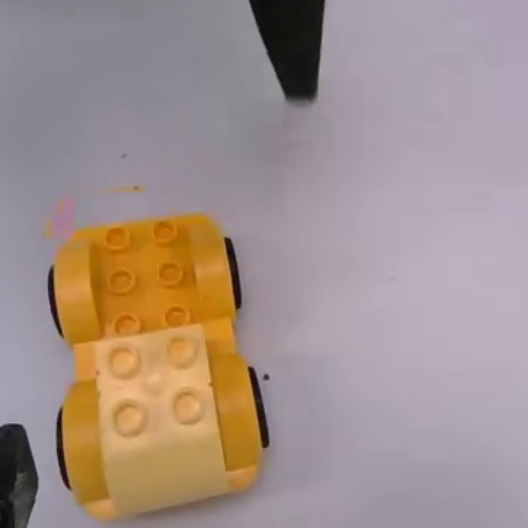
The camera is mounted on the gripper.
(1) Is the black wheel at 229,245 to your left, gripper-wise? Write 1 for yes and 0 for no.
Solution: 1
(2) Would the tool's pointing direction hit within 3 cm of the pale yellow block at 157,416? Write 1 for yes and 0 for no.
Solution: 0
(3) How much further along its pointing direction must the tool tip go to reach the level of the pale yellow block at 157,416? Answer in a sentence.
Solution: The along-axis distance from the fingertips to the pale yellow block at 157,416 works out to 2.0 in.
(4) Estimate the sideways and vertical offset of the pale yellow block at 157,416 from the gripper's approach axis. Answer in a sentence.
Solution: It's 1.7 in left and 1.5 in down in the gripper's frame.
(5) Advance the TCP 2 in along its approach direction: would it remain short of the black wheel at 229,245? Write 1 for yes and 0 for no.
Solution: 1
